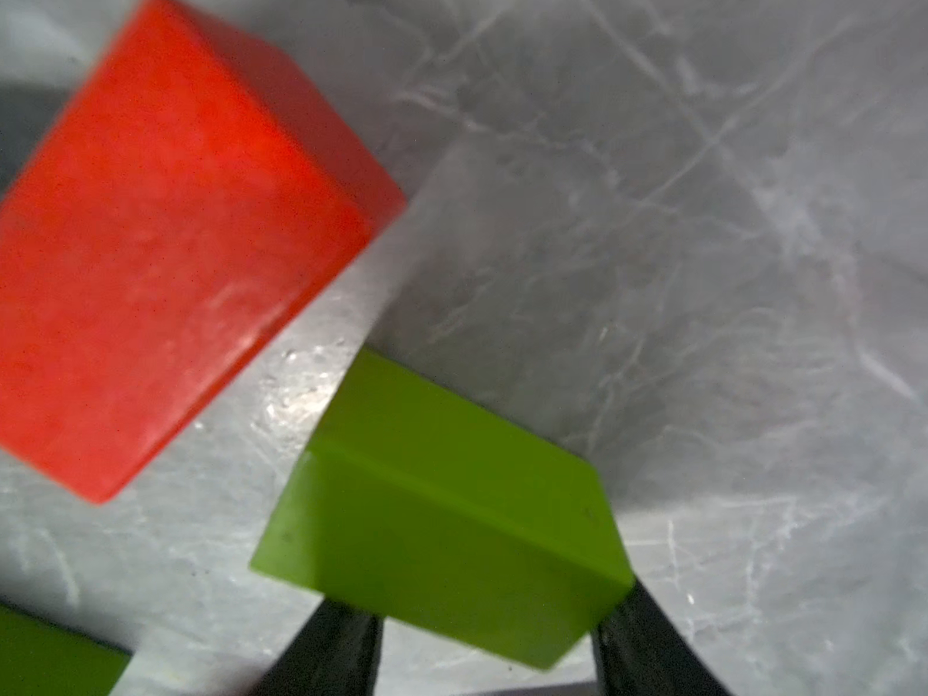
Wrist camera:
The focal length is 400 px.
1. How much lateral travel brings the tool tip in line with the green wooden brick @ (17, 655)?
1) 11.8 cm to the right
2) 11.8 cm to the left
2) 11.8 cm to the left
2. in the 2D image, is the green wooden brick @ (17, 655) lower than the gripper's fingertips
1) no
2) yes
2) yes
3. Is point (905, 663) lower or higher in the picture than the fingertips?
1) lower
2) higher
1) lower
